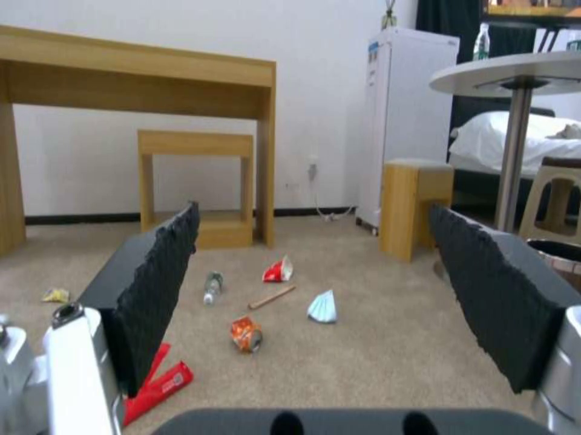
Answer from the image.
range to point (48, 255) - 138 centimeters
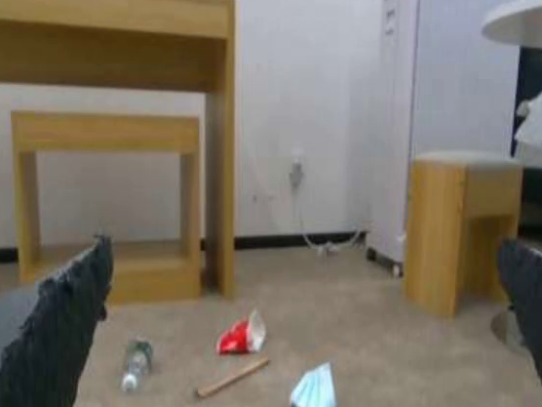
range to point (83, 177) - 201 centimeters
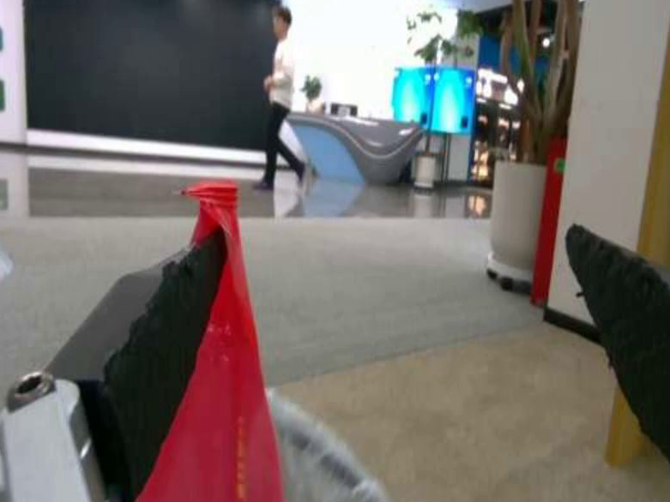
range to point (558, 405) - 101 centimeters
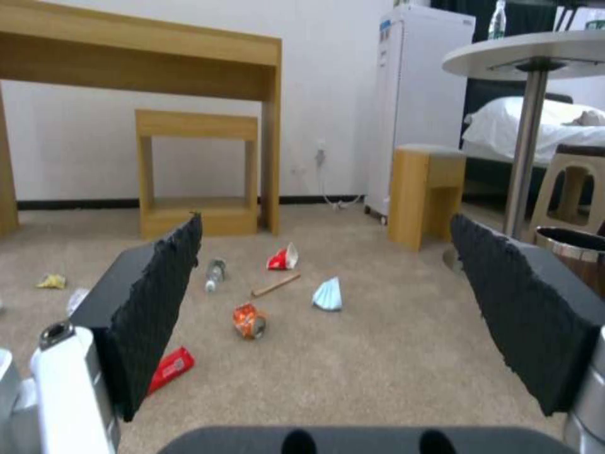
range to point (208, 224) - 155 centimeters
